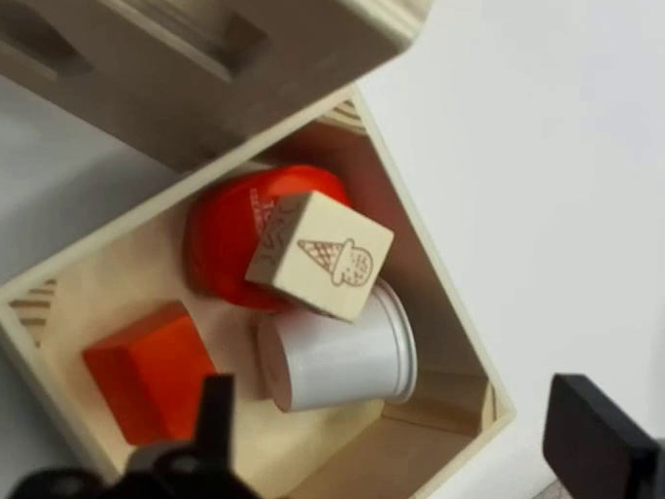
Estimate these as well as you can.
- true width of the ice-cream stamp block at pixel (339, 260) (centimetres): 4.0
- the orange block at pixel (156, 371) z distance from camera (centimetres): 23.0
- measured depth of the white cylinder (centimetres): 25.0
